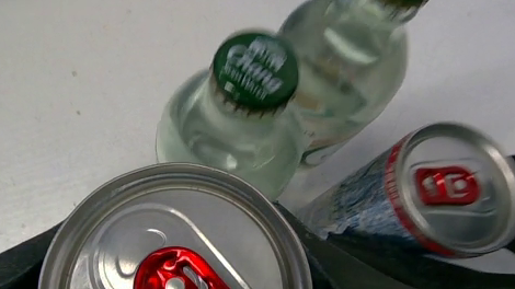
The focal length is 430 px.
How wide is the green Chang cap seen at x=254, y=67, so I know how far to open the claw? I'd estimate 25 millimetres.
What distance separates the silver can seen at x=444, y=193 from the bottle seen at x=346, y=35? Roughly 70 millimetres.
